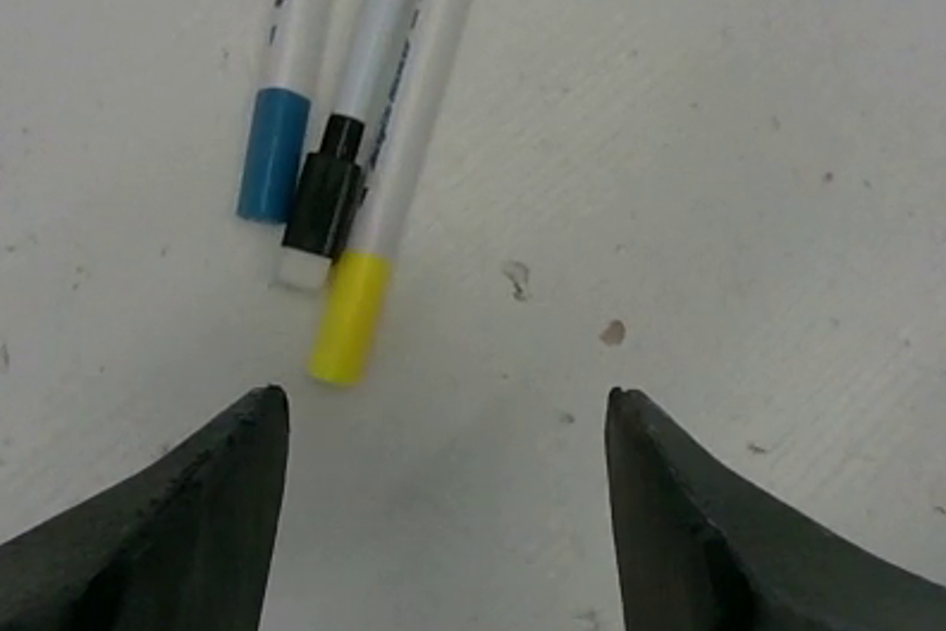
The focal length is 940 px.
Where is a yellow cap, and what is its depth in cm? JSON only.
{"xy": [361, 276], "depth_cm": 21.6}
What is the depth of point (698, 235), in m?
0.238
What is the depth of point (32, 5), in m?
0.217
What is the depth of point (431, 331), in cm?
22.5
